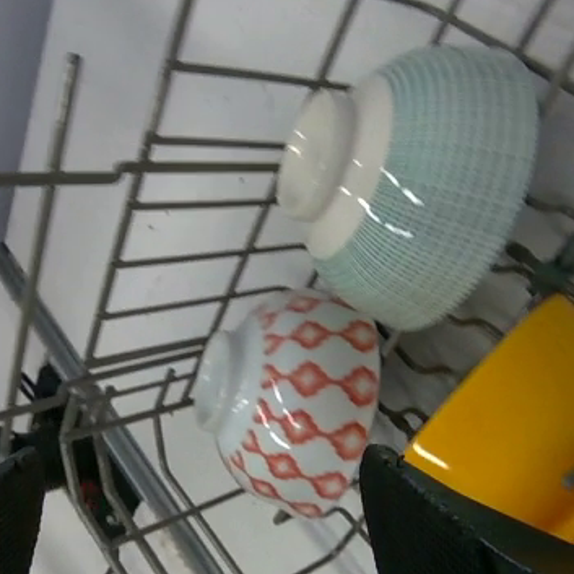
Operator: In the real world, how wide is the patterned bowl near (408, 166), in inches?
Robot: 3.7 in
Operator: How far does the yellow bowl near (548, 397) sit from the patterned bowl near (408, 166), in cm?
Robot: I get 9.1 cm.
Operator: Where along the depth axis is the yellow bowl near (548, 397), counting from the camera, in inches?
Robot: Somewhere near 8.3 in.
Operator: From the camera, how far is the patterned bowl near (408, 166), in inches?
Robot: Maybe 8.7 in.
